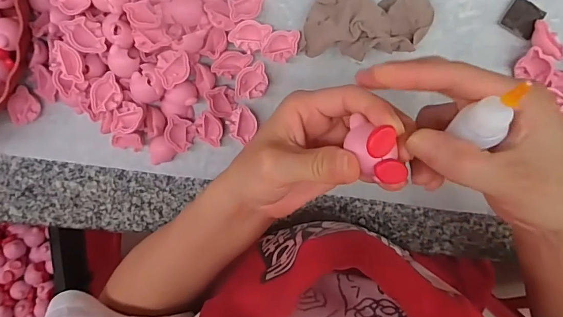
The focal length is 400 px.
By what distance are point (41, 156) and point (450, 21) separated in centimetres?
41.9

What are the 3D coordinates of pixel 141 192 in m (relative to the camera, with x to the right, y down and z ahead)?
(-0.142, 0.034, 0.404)

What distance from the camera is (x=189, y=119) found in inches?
14.75

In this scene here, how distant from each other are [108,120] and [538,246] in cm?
34.7

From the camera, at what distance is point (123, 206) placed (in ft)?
1.342

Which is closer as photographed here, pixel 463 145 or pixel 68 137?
pixel 463 145

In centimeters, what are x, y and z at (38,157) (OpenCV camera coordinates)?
(-24.7, -0.1, 40.6)

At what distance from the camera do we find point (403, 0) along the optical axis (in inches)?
13.29

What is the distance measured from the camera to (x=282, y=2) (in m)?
0.355

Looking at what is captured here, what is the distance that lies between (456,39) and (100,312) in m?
0.378

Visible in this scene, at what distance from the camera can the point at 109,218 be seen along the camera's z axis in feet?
1.352

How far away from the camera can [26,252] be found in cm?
63.5

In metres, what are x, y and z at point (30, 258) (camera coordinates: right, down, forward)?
(-0.394, 0.156, 0.635)

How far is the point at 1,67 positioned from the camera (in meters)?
0.367

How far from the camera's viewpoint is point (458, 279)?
464mm

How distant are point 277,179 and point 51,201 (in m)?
0.303

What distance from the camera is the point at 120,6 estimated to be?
33.2cm

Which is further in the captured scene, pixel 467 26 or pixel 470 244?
pixel 470 244

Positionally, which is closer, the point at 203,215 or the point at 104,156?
the point at 203,215

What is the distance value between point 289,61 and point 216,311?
22.0cm

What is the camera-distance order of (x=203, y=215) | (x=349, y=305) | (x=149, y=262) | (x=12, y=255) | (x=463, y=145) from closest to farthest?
(x=463, y=145)
(x=349, y=305)
(x=203, y=215)
(x=149, y=262)
(x=12, y=255)

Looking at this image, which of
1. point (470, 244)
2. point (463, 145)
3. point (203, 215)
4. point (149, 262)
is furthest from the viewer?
point (470, 244)

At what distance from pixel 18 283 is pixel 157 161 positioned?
436mm
